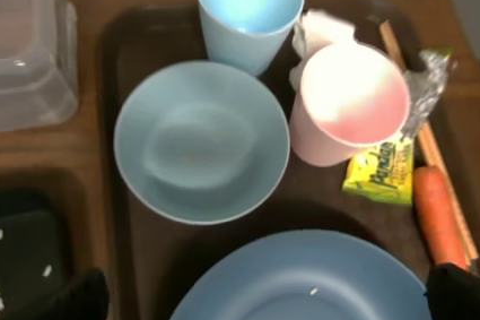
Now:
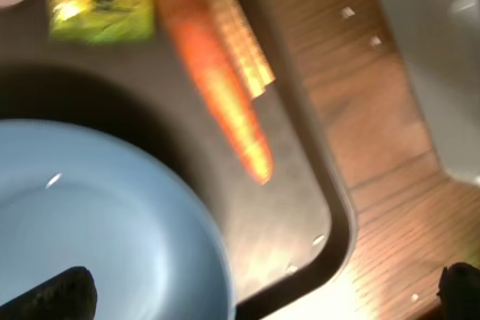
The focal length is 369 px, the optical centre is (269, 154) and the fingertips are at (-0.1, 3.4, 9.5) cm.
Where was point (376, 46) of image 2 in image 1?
out of view
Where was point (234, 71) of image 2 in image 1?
[461, 242]
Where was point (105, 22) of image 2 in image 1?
[378, 189]
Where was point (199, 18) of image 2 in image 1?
[446, 202]
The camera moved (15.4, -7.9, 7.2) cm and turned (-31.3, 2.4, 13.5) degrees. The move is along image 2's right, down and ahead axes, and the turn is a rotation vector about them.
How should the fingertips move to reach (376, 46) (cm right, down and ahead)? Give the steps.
Same point in image 1: out of view, so can't triangulate
Estimated depth ~ 24.9 cm
Right of the camera = (x - centre x) * depth / focal length = (376 - 269) * 24.9 / 369 = 7.2 cm
Down from the camera = (y - centre y) * depth / focal length = (46 - 154) * 24.9 / 369 = -7.3 cm
From the fingertips = (right, down, depth) - fingertips = (7.2, -7.3, 24.9) - (-0.1, 3.4, 9.5) = (7.3, -10.7, 15.4) cm
Is that point where the fingertips would close? no
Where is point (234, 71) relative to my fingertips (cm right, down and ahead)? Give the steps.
Same point in image 1: (461, 242)
Lens distortion: small
Corrected for the turn = (461, 242) rotated by (31.3, -2.4, -13.5) degrees = (442, -12)
Parallax in x = 442 - 234 = 208 px
Pixels from centre = 442 - 269 = 173 px
Depth = (focal length * move right - pixels from centre * move ahead) / parallax = (369 * 15.4 - 173 * 7.2) / 208 = (5682.6 - 1245.6) / 208 = 4437 / 208 = 21.3 cm
Right of the camera = (x - centre x) * depth / focal length = (234 - 269) * 21.3 / 369 = -2.0 cm
Down from the camera = (y - centre y) * depth / focal length = (71 - 154) * 21.3 / 369 = -4.8 cm
From the fingertips = (right, down, depth) - fingertips = (-2.0, -4.8, 21.3) - (-0.1, 3.4, 9.5) = (-1.9, -8.2, 11.8) cm
Is that point where the fingertips would close? no
